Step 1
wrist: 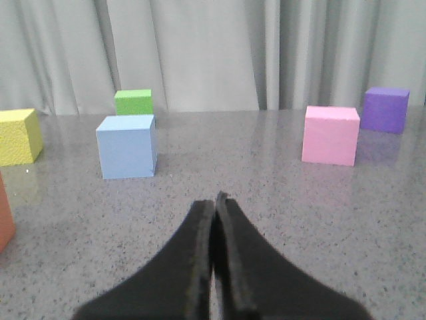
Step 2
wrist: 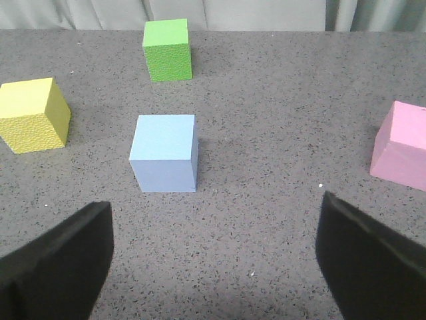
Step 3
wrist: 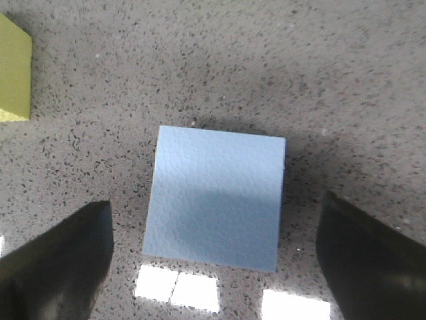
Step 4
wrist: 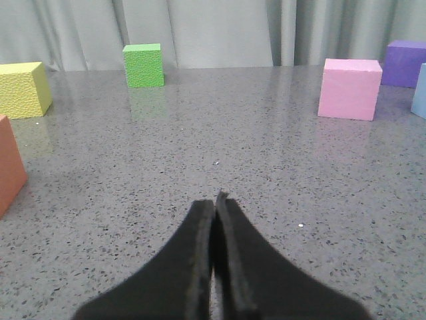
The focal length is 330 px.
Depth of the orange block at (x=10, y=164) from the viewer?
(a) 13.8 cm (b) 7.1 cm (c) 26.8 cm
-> c
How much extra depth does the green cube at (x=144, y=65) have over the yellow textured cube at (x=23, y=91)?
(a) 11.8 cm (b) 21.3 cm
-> a
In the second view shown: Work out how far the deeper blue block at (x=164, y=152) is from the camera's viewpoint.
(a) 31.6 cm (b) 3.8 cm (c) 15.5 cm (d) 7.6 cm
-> a
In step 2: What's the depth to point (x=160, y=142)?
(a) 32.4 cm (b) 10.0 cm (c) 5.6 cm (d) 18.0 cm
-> a
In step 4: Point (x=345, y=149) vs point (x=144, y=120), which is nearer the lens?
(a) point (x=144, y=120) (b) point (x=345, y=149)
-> b
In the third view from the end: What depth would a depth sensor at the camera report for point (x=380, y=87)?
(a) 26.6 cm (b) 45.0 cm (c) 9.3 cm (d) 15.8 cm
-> b
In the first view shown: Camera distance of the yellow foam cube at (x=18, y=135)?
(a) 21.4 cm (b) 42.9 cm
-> b
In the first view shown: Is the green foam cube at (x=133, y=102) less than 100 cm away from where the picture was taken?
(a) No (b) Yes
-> b
